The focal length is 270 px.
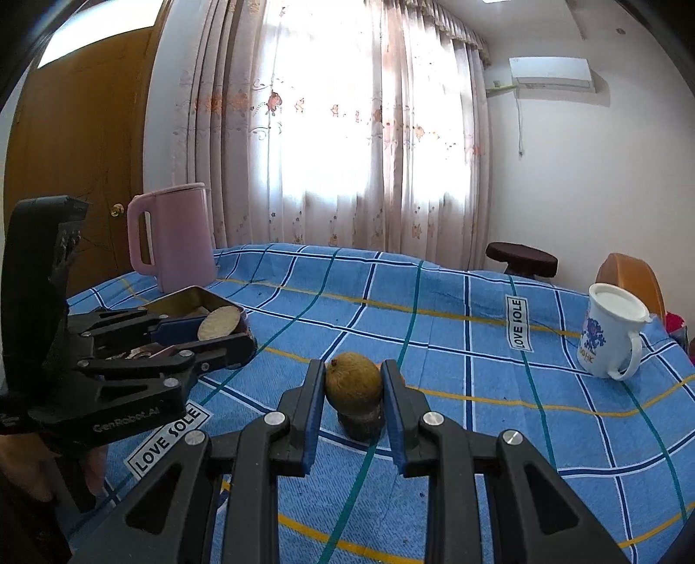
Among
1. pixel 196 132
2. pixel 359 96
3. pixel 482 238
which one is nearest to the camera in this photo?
pixel 196 132

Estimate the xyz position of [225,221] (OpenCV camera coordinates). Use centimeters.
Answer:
(-55.5, -34.3, 105.3)

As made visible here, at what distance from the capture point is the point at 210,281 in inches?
19.96

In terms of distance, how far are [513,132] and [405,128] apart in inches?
52.17

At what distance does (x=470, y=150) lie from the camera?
1.801 metres

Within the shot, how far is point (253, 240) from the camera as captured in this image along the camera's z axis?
3.670ft

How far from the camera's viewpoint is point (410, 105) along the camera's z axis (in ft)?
4.309

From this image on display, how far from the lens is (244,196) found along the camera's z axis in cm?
102.7

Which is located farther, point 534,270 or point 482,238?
point 482,238

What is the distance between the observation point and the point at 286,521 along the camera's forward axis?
0.389ft

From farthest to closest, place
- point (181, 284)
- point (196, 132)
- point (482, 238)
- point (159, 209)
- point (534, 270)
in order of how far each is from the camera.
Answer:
point (482, 238)
point (534, 270)
point (196, 132)
point (181, 284)
point (159, 209)

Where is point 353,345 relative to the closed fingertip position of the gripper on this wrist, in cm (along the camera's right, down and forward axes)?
(0.2, 1.7, 17.8)

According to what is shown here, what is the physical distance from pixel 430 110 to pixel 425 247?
102.1 centimetres

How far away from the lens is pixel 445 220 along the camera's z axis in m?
1.938

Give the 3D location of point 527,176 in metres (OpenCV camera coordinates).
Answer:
(1.584, -1.098, 1.814)

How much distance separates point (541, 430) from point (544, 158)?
250.8 centimetres

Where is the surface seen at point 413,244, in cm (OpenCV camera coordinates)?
(42.4, -36.2, 173.4)

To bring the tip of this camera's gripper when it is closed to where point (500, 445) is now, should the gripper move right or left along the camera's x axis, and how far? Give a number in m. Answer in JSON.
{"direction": "right", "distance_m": 0.042}

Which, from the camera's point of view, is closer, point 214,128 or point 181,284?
point 181,284

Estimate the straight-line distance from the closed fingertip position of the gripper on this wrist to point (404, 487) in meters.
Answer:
0.098

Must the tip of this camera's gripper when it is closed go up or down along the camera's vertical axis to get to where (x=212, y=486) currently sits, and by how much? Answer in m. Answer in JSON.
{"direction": "down", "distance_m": 0.017}

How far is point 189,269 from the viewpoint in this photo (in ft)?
1.512

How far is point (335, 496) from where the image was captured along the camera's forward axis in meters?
0.139

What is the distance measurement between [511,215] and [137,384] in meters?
2.644

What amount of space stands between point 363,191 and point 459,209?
3.109ft

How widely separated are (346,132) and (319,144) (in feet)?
0.590

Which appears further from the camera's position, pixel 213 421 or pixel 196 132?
pixel 196 132
